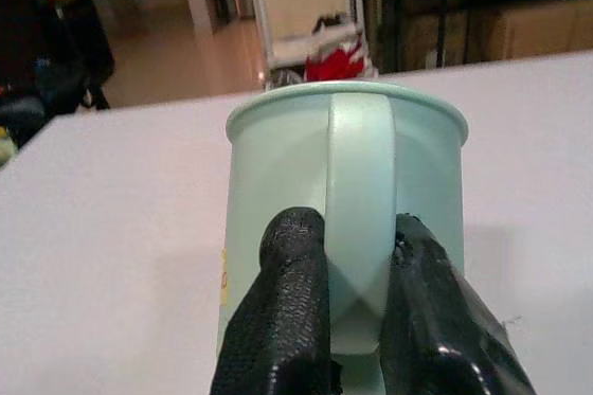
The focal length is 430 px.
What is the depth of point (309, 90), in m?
0.11
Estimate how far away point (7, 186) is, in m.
0.41
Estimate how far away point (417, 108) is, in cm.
11.1
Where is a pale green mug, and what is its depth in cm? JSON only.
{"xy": [361, 153], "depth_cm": 8.7}
